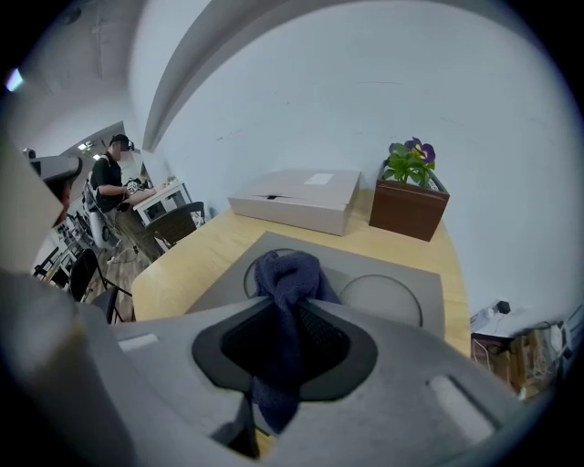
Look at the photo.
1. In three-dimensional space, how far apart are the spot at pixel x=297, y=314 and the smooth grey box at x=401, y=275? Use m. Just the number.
0.114
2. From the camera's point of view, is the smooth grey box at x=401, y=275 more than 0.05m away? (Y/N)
Y
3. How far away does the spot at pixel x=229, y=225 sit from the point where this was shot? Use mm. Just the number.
354
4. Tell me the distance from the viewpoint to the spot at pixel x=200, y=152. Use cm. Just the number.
77.8
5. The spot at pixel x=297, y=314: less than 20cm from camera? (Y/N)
Y
